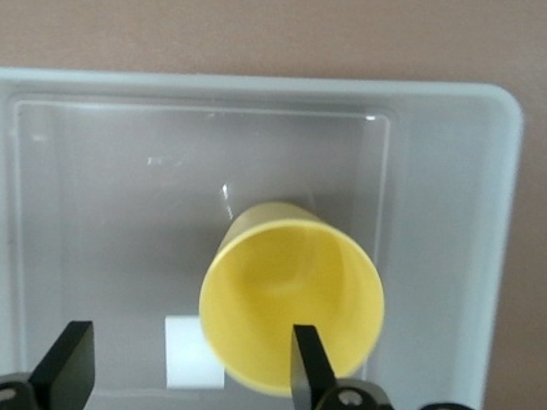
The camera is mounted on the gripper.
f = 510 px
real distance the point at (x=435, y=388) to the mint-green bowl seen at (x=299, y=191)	not in this picture
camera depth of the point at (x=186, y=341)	30.5 cm
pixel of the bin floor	(x=103, y=247)
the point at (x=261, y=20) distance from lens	26.9 cm
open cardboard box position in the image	not found
